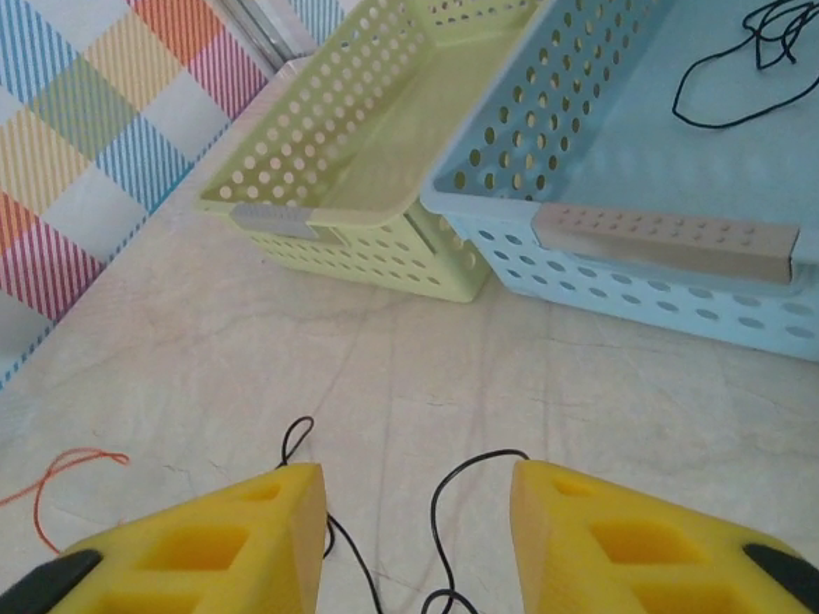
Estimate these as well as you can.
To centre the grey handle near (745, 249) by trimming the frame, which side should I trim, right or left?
left

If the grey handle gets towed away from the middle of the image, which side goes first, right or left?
right

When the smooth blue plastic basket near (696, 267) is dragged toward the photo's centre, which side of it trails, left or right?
right

